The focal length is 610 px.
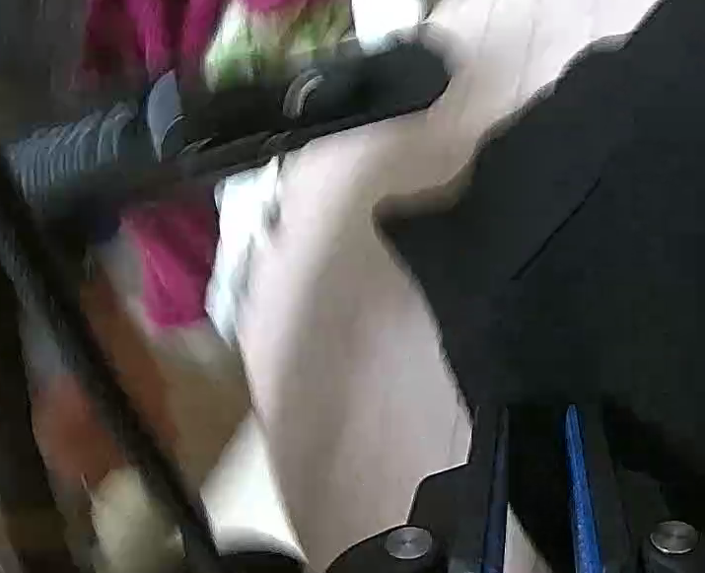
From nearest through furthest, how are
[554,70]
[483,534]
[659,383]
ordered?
[483,534], [659,383], [554,70]

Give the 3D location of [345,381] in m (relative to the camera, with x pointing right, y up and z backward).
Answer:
(-0.003, -0.032, -0.208)

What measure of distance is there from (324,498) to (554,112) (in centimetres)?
13.8

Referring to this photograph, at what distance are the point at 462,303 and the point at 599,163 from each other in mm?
50

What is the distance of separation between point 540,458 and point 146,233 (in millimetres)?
402

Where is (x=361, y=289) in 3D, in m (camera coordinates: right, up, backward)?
(0.003, -0.001, -0.228)

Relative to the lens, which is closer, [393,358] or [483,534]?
[483,534]

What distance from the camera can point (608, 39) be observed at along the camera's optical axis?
17.9 centimetres

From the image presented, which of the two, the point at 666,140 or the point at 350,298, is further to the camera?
the point at 350,298

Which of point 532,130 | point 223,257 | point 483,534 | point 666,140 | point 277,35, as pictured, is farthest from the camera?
point 277,35

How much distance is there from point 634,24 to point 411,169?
4.20 inches

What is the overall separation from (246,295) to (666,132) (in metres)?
0.26

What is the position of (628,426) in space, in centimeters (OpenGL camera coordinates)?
(5.0, -2.7, -10.2)

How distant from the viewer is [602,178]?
0.438 feet

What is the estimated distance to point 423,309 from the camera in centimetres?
18.8

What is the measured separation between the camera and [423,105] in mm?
134

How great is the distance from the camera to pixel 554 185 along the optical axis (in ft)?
0.48

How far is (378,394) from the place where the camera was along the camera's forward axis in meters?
0.19

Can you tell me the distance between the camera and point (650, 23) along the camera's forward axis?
0.15 meters

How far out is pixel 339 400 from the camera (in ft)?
0.67

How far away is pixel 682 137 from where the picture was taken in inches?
4.66

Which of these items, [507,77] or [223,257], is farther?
[223,257]

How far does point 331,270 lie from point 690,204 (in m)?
0.17
